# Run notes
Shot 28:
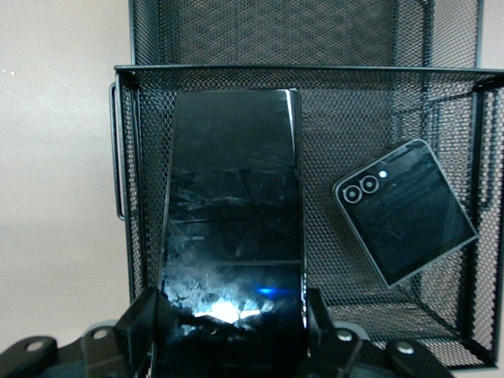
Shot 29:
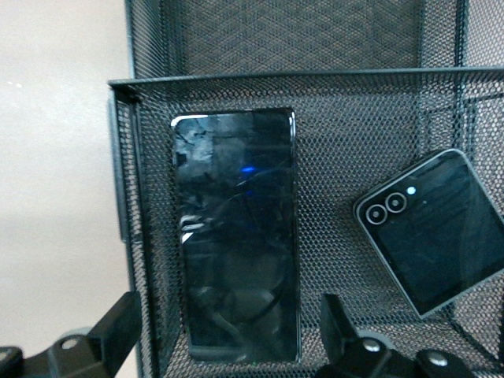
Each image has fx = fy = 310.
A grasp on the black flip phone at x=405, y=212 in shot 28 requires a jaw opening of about 0.072 m.
